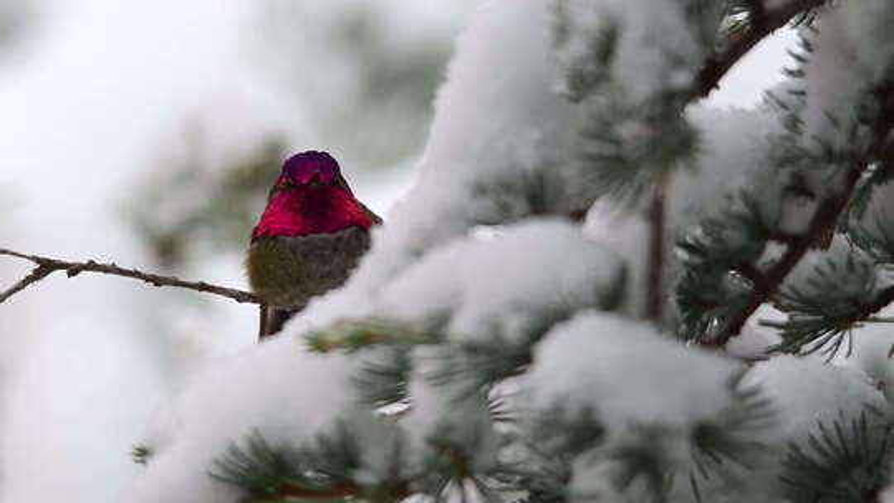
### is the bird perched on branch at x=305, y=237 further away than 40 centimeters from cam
yes

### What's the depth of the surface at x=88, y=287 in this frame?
105.9 centimeters

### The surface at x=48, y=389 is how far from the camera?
100.1 centimeters

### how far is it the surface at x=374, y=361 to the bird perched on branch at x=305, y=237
32.9 centimeters

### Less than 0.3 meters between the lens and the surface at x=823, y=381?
no

